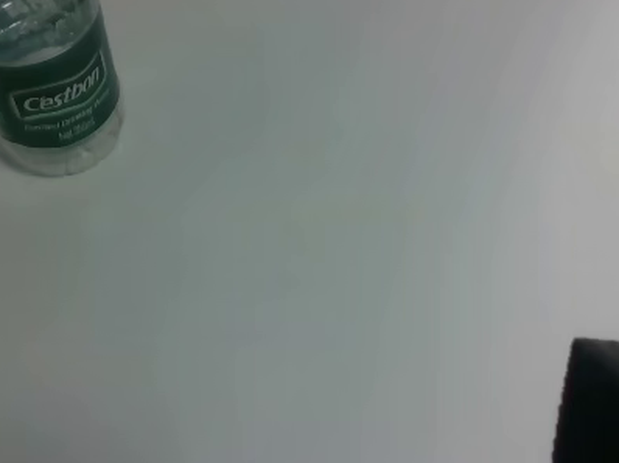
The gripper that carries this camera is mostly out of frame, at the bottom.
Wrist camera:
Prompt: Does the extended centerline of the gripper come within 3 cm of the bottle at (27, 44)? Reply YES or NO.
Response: NO.

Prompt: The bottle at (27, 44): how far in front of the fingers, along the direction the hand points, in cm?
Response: 23.2

